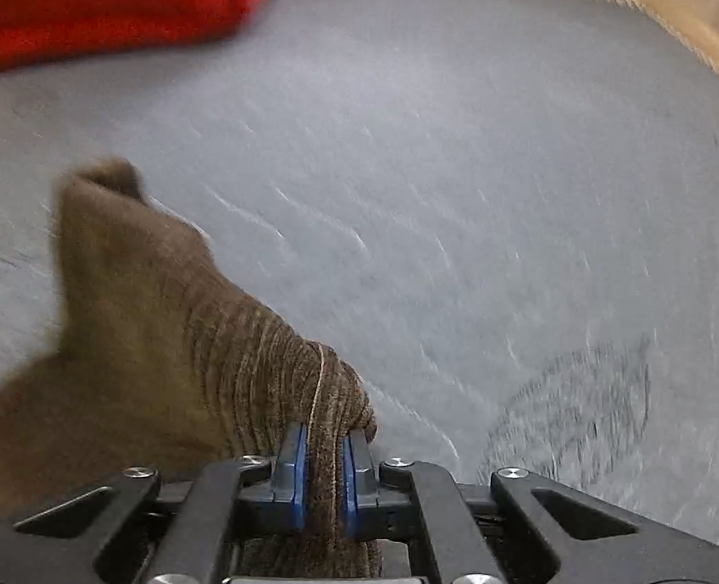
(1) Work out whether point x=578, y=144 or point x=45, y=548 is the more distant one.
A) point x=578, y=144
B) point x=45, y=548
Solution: A
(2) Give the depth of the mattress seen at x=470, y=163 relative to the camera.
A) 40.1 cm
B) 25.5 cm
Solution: A
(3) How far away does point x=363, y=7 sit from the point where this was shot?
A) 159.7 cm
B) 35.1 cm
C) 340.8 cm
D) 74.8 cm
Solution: D
